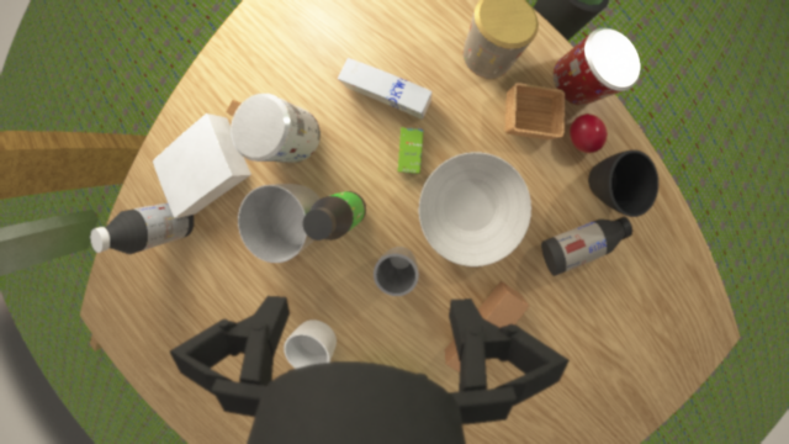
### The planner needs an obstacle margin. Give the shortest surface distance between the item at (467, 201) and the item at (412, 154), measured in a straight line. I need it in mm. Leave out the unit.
22

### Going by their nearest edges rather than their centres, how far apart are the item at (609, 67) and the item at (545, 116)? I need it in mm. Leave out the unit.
12

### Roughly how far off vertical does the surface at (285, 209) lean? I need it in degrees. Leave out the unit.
90

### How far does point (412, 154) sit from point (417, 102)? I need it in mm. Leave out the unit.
66

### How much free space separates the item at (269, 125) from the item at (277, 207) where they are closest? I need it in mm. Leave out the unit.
26

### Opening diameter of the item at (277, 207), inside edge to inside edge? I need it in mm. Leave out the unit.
89

